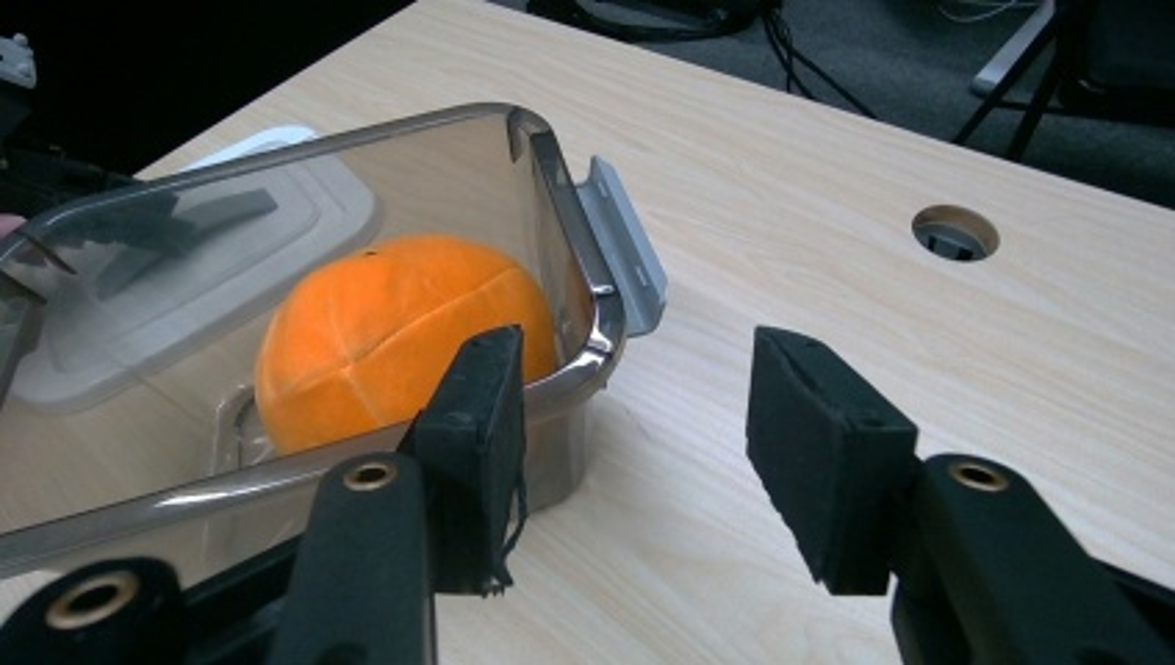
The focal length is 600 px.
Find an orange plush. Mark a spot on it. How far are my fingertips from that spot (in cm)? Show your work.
Where the fingertips would meet: pixel (633, 378), depth ≈ 11.2 cm
Orange plush: pixel (378, 317), depth ≈ 19.9 cm
Ahead = object depth − fingertip depth = 19.9 − 11.2 = 8.7 cm
Right of the fingertips ≈ -7.7 cm
Down from the fingertips ≈ -1.4 cm
Total distance = √(ahead² + right² + down²) = √(8.7² + (-7.7)² + (-1.4)²) = 11.7 cm
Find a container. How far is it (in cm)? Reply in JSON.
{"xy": [145, 472], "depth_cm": 30.2}
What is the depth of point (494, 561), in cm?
7.7
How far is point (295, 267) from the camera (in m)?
0.30
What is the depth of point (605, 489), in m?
0.30
